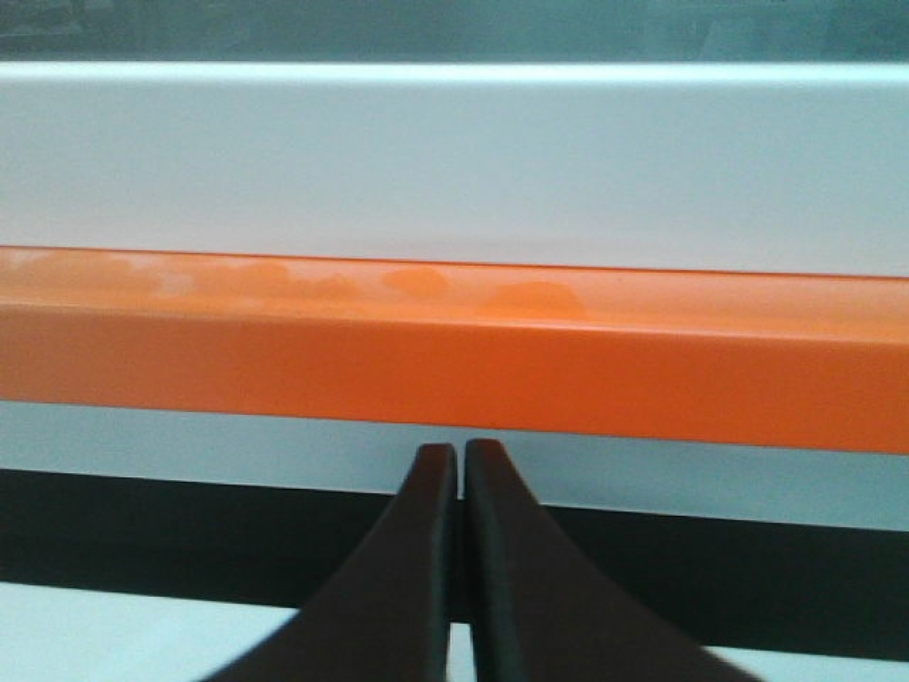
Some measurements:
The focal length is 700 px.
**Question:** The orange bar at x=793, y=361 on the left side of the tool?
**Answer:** no

